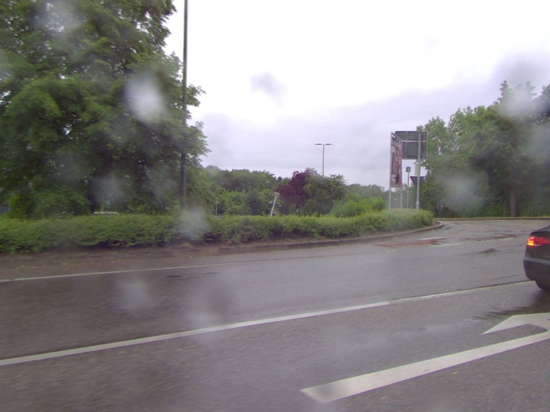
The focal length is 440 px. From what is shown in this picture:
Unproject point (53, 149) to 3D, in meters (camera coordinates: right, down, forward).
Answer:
(-4.80, -1.17, 9.16)

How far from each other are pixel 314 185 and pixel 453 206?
52.6 ft

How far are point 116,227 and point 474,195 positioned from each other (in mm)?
43234

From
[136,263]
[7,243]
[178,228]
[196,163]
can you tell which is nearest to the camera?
[7,243]

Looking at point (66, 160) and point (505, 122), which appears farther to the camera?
point (505, 122)

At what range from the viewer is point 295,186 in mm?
47100

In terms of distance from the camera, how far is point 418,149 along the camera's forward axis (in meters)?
23.5

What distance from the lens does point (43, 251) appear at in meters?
8.06

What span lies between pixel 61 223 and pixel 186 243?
2.70 meters

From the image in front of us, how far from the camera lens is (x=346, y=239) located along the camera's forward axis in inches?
520

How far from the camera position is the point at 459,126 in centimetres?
5555

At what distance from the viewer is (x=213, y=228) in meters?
10.7

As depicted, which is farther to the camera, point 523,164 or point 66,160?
point 523,164

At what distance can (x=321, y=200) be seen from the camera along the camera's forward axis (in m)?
44.7

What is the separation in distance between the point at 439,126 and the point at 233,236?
52.2m

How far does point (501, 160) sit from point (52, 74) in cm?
3842

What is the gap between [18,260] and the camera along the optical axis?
24.2 ft

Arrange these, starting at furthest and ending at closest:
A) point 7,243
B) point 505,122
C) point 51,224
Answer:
point 505,122 > point 51,224 > point 7,243

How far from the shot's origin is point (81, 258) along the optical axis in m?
8.06

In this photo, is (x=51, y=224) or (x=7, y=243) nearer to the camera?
(x=7, y=243)

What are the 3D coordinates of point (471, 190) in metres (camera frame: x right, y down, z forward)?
(20.62, -1.59, 48.21)

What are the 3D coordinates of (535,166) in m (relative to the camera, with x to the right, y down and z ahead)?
(21.02, -3.13, 37.40)

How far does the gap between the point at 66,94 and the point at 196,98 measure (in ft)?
17.0
